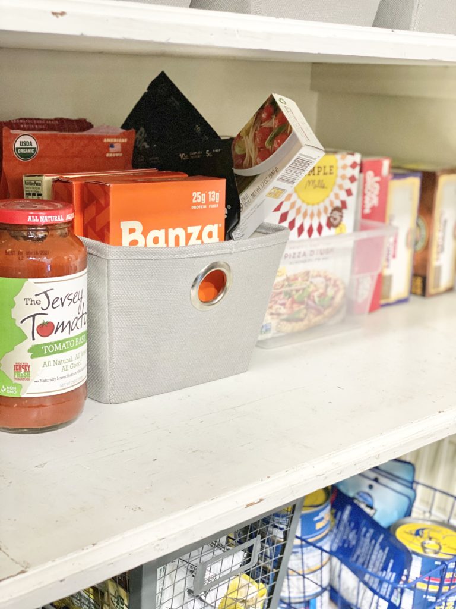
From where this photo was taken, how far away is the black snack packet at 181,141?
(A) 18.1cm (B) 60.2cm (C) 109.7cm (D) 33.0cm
(C)
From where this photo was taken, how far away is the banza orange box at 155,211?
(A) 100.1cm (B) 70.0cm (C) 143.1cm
(A)
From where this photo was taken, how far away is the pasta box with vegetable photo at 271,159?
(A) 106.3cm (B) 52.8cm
(A)
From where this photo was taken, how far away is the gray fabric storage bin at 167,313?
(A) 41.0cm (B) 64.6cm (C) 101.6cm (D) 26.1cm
(C)
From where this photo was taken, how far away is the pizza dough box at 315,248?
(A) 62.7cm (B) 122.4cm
(B)
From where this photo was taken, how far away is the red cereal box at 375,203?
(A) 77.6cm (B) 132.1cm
(B)
